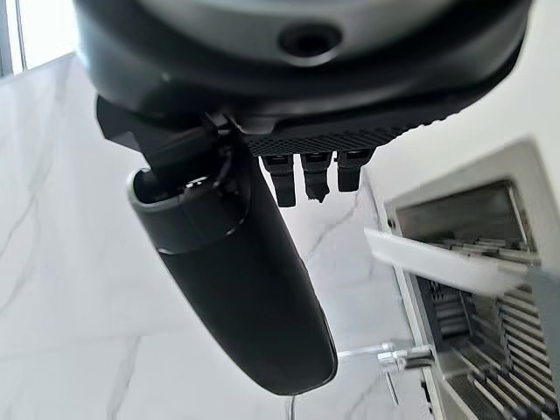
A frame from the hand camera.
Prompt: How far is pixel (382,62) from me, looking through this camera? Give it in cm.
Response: 4.5 centimetres.

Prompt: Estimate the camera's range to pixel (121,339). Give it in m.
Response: 0.637 metres or so.

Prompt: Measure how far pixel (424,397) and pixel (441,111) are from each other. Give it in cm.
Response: ~73.1 centimetres

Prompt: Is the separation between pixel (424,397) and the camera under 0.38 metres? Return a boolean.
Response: false

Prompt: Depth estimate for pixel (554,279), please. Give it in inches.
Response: It's about 6.5 inches away.

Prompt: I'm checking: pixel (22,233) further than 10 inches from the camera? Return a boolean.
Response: true

